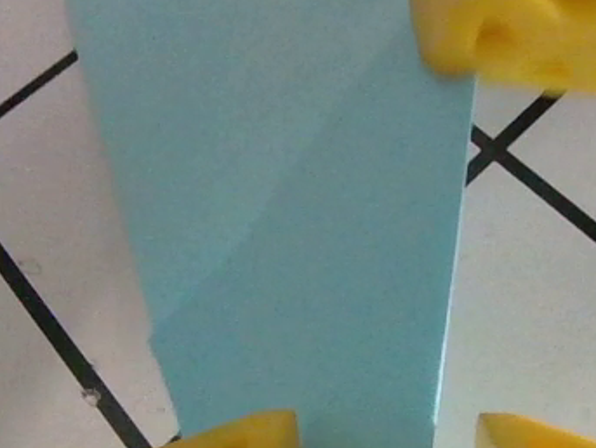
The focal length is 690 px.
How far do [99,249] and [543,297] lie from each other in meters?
0.10

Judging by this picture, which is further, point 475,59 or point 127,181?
point 127,181

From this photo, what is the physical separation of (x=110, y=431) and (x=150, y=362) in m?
0.02

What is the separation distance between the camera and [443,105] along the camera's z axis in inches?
3.67

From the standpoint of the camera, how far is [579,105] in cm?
15.5

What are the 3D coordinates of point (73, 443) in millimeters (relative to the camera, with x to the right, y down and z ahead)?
(-45, 45, 148)

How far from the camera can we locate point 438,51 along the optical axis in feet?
0.27

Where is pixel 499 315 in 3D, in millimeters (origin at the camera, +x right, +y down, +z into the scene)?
(42, 19, 140)

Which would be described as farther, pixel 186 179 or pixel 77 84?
pixel 77 84

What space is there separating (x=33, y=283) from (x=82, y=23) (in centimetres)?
7.5

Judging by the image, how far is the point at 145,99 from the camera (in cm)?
17.6

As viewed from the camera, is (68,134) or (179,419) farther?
(68,134)

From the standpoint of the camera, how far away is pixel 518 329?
13.8 centimetres

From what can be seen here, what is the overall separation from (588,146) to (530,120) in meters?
0.01

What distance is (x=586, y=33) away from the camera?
0.225ft

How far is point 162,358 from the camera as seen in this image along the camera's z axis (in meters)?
0.15

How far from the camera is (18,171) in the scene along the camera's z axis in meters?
0.18
